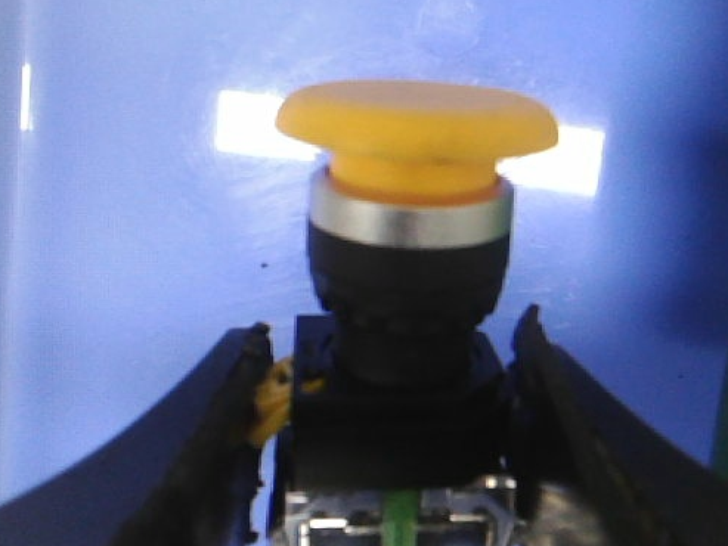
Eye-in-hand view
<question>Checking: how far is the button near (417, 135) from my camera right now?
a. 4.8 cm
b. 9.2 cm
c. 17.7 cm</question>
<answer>b.</answer>
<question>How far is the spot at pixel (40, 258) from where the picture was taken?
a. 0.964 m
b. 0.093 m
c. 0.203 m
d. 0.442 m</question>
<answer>c.</answer>
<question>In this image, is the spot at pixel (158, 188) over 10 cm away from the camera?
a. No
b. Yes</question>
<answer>b.</answer>
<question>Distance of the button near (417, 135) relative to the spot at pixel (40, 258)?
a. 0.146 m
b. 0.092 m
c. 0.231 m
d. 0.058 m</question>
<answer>a.</answer>
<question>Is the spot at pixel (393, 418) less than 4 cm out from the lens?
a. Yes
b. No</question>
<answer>b.</answer>
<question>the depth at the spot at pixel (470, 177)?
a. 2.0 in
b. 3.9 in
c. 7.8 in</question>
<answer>b.</answer>
